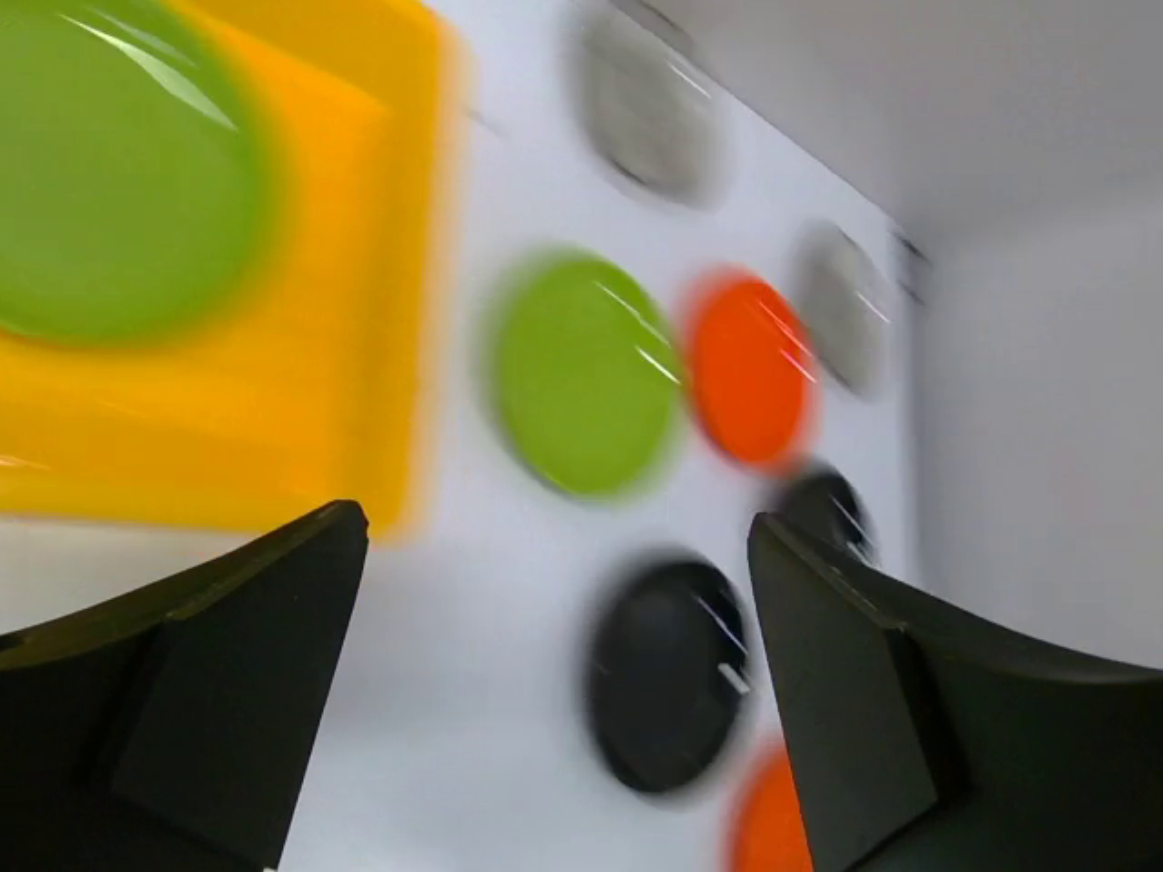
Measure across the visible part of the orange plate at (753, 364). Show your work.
True size ≈ 15.0 cm
Opposite edges: (753, 275), (753, 464)
Size in pixels = 464 - 275 = 189 px
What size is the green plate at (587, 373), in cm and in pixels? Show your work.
True size ≈ 14.8 cm
Opposite edges: (575, 492), (598, 259)
Size in pixels = √((598 - 575)² + (492 - 259)²) = 234 px
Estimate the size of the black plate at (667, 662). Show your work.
True size ≈ 13.9 cm
Opposite edges: (661, 563), (672, 789)
Size in pixels = √((672 - 661)² + (789 - 563)²) = 226 px
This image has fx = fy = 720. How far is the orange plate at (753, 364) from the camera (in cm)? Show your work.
Distance from the camera = focal length · true size / size in pixels = 720 · 15.0 / 189 = 57.1 cm
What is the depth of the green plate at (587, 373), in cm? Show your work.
Distance from the camera = focal length · true size / size in pixels = 720 · 14.8 / 234 = 45.5 cm
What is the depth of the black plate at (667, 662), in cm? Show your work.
Distance from the camera = focal length · true size / size in pixels = 720 · 13.9 / 226 = 44.3 cm
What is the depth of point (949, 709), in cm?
6.7
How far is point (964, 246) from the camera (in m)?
0.76
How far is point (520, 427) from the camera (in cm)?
39.4
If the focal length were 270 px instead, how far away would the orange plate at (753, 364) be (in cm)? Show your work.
Distance from the camera = focal length · true size / size in pixels = 270 · 15.0 / 189 = 21.4 cm
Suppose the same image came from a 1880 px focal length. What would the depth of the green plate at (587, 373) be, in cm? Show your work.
Distance from the camera = focal length · true size / size in pixels = 1880 · 14.8 / 234 = 118.9 cm
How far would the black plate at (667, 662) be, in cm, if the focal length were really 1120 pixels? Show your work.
Distance from the camera = focal length · true size / size in pixels = 1120 · 13.9 / 226 = 68.9 cm
